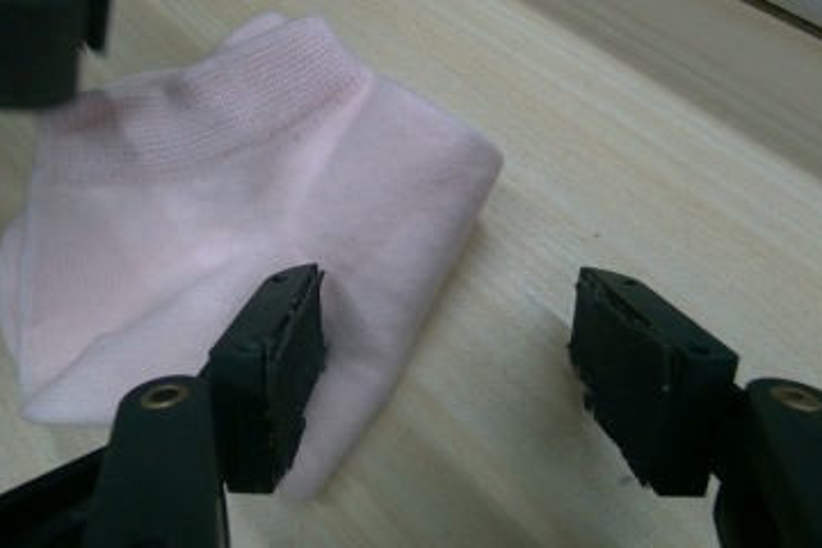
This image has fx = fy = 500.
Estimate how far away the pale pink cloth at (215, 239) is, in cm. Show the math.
Actual size ≈ 10.0 cm
Opposite edges: (39, 153), (415, 337)
Apparent size = √((415 − 39)² + (337 − 153)²) = 419 px
Distance from the camera = focal length × actual size ÷ apparent size = 500 × 10.0 ÷ 419 = 11.9 cm
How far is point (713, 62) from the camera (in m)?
0.139
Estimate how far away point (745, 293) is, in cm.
11.2
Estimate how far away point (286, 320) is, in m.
0.072
